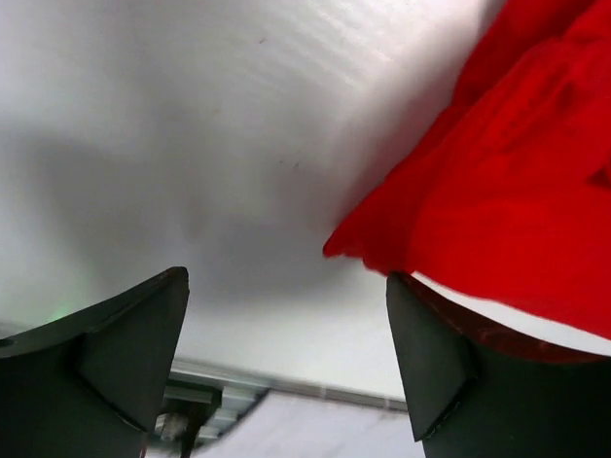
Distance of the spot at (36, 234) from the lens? 0.144 m.
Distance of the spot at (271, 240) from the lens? 0.159 m.
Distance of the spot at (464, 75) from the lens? 0.119 m.
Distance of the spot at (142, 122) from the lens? 0.120 m.
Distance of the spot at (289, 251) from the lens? 0.164 m.
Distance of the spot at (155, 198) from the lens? 0.139 m.
